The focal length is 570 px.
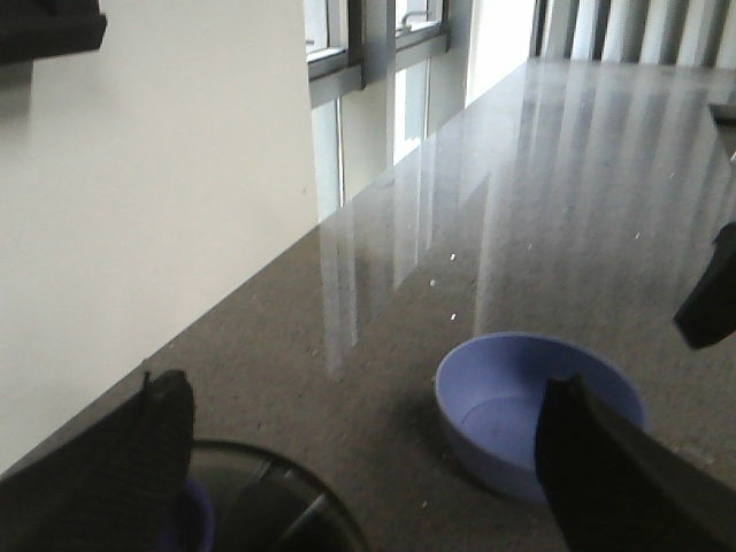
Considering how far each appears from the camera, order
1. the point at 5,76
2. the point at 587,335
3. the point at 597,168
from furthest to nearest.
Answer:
the point at 597,168, the point at 587,335, the point at 5,76

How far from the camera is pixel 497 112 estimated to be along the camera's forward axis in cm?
141.7

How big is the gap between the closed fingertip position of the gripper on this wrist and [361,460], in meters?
0.35

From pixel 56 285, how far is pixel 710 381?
567mm

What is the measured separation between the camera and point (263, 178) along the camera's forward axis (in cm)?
66.6

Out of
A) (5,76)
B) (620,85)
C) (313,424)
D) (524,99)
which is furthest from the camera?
(620,85)

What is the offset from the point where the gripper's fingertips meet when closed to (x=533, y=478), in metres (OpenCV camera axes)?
(0.105, 0.111, 0.249)

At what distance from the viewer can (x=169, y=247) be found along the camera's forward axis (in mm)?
542

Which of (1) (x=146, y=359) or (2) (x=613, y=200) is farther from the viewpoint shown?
(2) (x=613, y=200)

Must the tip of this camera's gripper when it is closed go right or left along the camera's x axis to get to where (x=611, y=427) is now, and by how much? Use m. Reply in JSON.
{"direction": "right", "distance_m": 0.040}

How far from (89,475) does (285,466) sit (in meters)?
0.20

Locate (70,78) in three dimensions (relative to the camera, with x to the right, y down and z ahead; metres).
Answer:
(-0.220, -0.129, 0.422)

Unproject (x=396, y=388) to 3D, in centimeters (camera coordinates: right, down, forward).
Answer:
(2.5, 12.3, 51.9)

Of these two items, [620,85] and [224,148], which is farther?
[620,85]

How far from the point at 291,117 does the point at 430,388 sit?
373 mm

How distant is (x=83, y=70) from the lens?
43.0 cm

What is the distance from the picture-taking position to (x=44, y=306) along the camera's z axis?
1.420 ft

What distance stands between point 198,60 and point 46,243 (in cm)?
22.1

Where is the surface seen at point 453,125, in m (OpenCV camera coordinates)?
(0.194, -0.290, 1.294)

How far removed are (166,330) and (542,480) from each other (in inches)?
20.00

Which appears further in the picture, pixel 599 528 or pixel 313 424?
pixel 313 424

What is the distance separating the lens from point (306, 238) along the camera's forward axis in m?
0.78

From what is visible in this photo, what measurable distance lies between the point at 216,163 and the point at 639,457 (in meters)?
0.55

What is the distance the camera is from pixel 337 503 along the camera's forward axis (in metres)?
0.25

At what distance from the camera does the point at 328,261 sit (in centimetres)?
72.5

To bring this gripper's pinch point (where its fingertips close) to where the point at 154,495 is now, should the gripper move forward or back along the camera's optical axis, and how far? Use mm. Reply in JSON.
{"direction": "back", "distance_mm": 22}

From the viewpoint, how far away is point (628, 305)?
2.097ft
